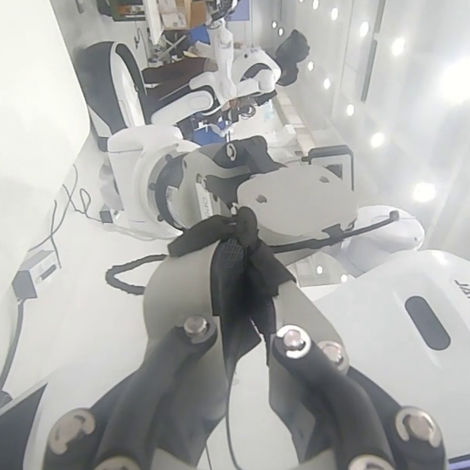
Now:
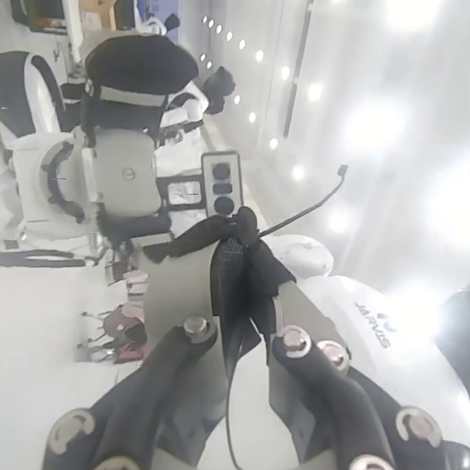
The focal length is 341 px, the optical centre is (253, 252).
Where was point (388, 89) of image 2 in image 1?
out of view
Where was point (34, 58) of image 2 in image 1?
[118, 47]
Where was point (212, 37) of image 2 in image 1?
[284, 0]
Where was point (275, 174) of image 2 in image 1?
[352, 143]
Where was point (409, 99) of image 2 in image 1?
out of view
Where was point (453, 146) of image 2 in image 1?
out of view
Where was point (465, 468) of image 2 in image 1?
out of view
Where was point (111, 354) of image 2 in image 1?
hidden
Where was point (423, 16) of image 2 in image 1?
out of view
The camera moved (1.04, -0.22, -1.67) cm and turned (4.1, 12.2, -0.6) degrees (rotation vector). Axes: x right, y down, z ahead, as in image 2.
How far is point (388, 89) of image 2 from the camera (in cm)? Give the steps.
In image 1: out of view, so can't triangulate
Estimated depth ≈ 445.2 cm
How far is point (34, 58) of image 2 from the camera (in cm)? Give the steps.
In image 1: (118, 47)
Lens distortion: small
Without the rotation = (118, 47) rotated by (-4.1, -12.2, 0.6) degrees = (35, 56)
Parallax in y = 56 − 58 = -2 px, too small to triangulate
Estimated depth ≈ 197.9 cm
